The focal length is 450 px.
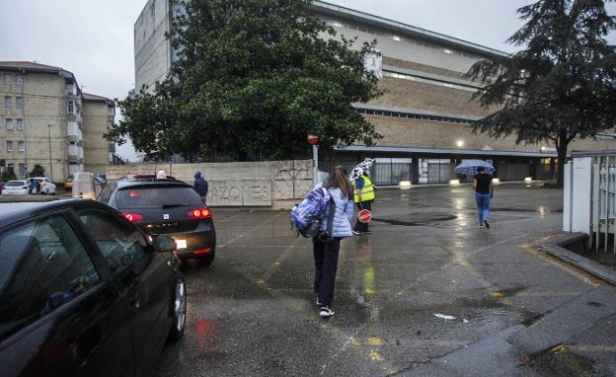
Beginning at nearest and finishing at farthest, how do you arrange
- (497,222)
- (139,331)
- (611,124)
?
(139,331)
(497,222)
(611,124)

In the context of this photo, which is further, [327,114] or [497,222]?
[327,114]

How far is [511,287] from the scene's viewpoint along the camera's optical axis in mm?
5922

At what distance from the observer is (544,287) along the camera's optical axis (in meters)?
5.87

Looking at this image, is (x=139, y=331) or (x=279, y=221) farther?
(x=279, y=221)

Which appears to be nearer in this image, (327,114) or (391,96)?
(327,114)

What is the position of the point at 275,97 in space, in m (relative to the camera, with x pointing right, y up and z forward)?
(-1.10, 3.13, 15.51)

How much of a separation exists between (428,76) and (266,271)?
3838cm

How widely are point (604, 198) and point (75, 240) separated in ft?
29.4

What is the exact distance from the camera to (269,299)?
5.55 meters

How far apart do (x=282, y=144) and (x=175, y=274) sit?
14.0 metres

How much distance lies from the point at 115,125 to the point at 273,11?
27.0 ft

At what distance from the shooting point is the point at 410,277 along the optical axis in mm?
6516

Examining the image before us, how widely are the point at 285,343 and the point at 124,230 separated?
175 centimetres

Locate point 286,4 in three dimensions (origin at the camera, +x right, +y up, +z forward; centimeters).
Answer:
(-89, 773, 1903)

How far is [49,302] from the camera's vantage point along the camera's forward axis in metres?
2.06

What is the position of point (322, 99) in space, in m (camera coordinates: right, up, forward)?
(0.50, 3.15, 15.98)

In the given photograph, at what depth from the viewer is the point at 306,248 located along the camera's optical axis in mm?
9016

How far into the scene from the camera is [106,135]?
1931 cm

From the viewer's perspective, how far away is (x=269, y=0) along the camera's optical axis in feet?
60.0

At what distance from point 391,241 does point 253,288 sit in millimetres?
4444

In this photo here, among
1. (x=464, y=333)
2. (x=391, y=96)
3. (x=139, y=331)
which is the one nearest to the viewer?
(x=139, y=331)

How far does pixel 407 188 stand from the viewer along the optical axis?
34.2 meters
